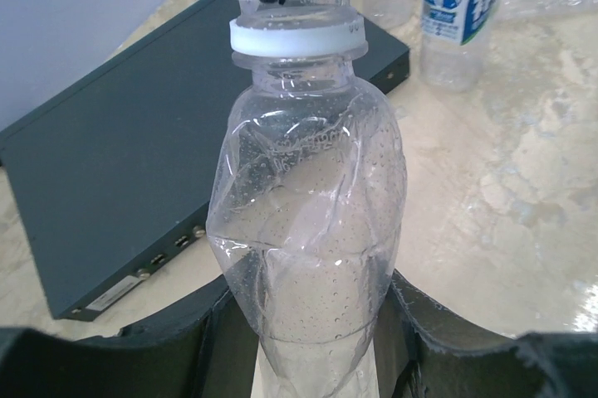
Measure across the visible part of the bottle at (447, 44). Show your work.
True span ≈ 6.4 cm
Edge pixels: (422, 44), (488, 46)
Span in the image = √((488 − 422)² + (46 − 44)²) = 66 px
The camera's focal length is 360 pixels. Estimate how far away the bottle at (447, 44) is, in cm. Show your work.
Distance = focal length × true span / span in the image = 360 × 6.4 / 66 = 34.9 cm
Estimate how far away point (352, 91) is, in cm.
8.9
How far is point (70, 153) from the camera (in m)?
0.412
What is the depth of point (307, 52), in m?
0.081
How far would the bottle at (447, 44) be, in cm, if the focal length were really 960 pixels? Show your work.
Distance = focal length × true span / span in the image = 960 × 6.4 / 66 = 93.1 cm
